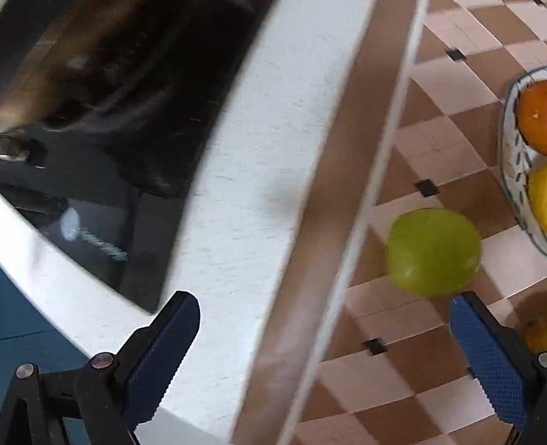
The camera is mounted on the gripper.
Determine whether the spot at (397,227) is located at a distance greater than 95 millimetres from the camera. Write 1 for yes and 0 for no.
1

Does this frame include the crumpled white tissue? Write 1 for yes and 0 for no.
0

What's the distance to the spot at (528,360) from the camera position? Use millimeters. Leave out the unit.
57

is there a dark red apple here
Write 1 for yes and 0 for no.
0

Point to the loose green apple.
(433,252)

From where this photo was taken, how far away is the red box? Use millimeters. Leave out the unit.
Not found

